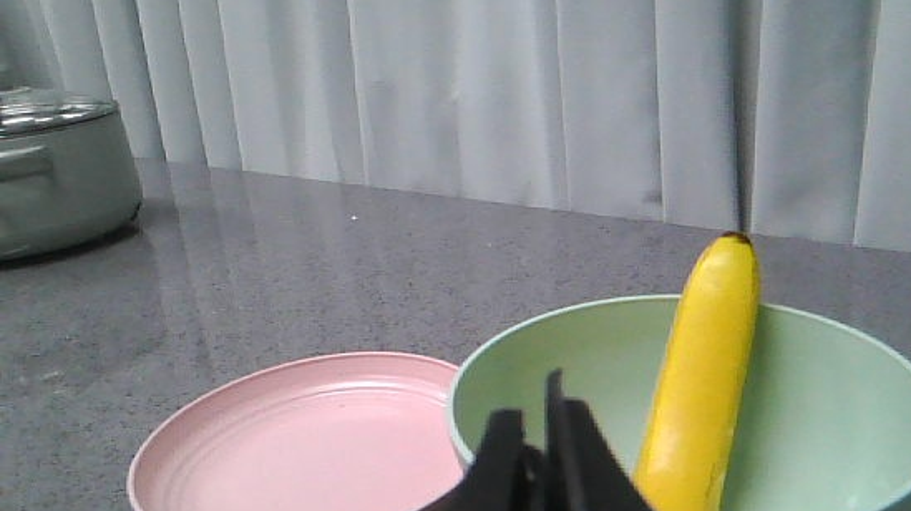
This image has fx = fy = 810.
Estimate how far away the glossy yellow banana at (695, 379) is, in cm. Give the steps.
Real size: about 3.8 cm
Endpoints: (661, 373), (742, 389)
Size in the image = sqrt((742 - 661)^2 + (389 - 373)^2) = 83 px
Depth = focal length * real size / size in the image = 810 * 3.8 / 83 = 37.1 cm
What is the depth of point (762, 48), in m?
0.759
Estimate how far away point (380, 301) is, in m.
0.715
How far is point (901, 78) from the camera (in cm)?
71.4
